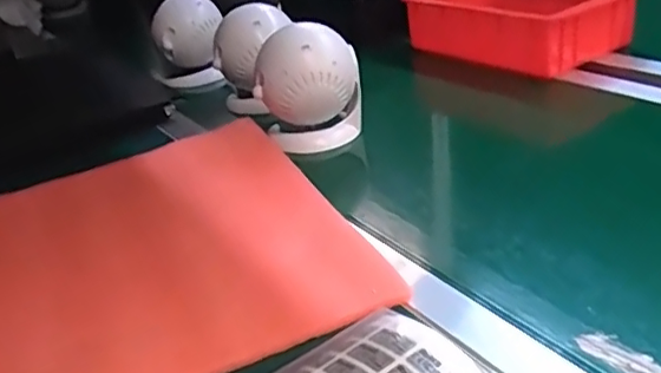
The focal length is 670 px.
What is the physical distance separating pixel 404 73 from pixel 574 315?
73.2cm

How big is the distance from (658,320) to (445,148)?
75.9 cm

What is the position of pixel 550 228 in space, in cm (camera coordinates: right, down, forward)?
(39.0, 7.4, 119.4)

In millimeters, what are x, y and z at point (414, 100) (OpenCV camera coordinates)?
(147, -149, 1172)

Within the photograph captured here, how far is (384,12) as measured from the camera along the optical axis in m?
1.08

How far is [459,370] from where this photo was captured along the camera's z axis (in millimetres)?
405

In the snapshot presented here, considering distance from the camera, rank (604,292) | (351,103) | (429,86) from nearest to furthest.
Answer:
1. (604,292)
2. (351,103)
3. (429,86)

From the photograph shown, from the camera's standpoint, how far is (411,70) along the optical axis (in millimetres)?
1133

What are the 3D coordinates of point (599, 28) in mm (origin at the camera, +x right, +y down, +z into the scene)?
(358, -210, 897)

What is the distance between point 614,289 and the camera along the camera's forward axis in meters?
0.49

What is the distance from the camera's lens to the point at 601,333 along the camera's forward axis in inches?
17.67

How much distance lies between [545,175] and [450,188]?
0.599 feet

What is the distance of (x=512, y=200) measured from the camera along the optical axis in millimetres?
1192

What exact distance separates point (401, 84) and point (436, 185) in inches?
8.58

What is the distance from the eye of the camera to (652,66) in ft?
2.93

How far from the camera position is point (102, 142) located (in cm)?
85.6

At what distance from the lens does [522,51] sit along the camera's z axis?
907mm

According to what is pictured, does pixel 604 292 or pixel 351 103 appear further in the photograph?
pixel 351 103

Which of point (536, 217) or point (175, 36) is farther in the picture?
point (536, 217)

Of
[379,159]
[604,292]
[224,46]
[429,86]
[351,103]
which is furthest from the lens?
[379,159]

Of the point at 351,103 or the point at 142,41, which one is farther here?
the point at 142,41

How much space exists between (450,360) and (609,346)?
0.368 ft

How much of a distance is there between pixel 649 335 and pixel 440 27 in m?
0.64
